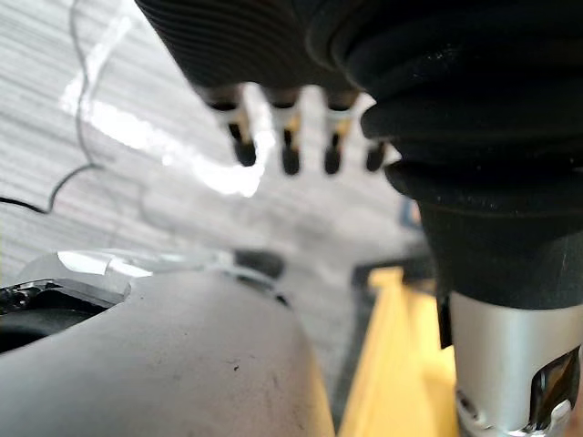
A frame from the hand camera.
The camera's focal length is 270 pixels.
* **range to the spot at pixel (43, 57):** 51 cm
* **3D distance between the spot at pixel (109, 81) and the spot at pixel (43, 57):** 12 cm
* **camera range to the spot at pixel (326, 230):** 58 cm
